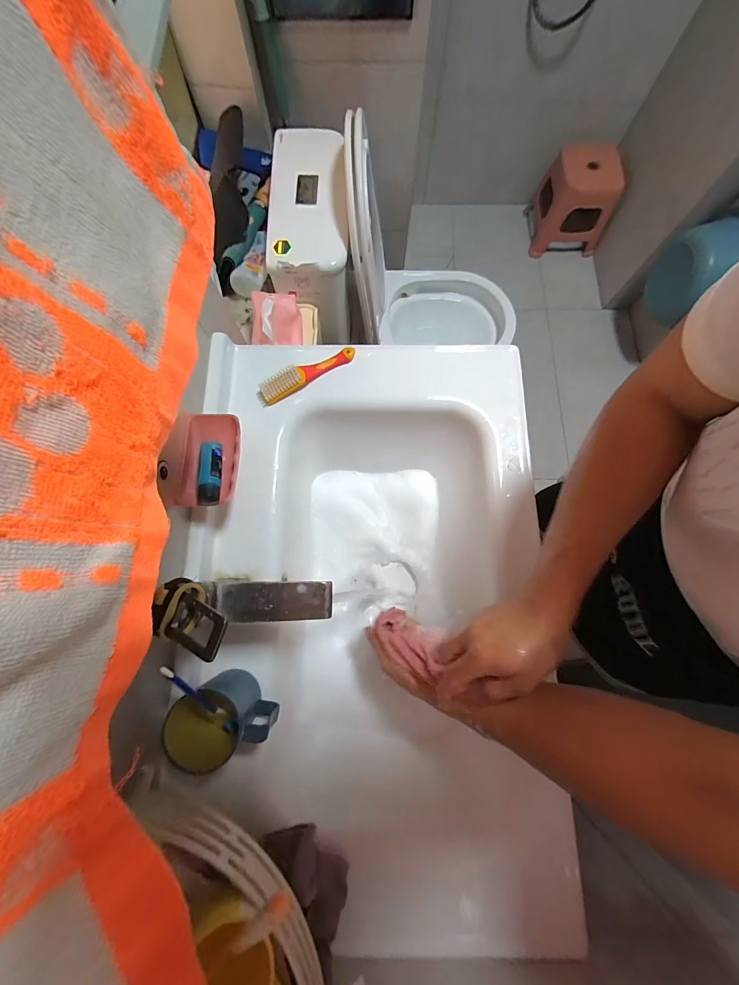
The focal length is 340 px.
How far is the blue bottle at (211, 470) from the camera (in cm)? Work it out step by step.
Edges: (211, 441), (207, 506)
Actual span across the line of sight ≈ 8.3 cm
Apparent span = sqrt((211 - 207)^2 + (506 - 441)^2) = 65 px
Distance = focal length * actual span / apparent span = 340 * 8.3 / 65 = 43.4 cm
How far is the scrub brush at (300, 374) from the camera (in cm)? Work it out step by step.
Edges: (259, 398), (352, 347)
Actual span across the line of sight ≈ 17.3 cm
Apparent span = sqrt((352 - 259)^2 + (398 - 347)^2) = 106 px
Distance = focal length * actual span / apparent span = 340 * 17.3 / 106 = 55.5 cm
